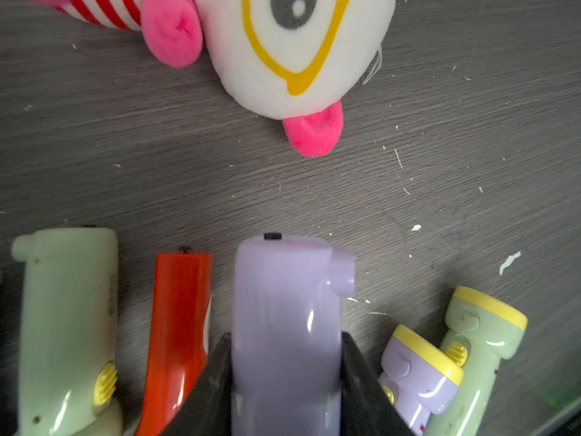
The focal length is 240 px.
| pixel (460, 132) depth | 23 cm |
| more distant of pixel (476, 47) / pixel (222, 59) | pixel (476, 47) |
| depth reading for pixel (390, 252) | 20 cm |
| distance to pixel (271, 161) minus distance to pixel (186, 255) | 5 cm |
| sensor-to-pixel (25, 389) distance | 10 cm |
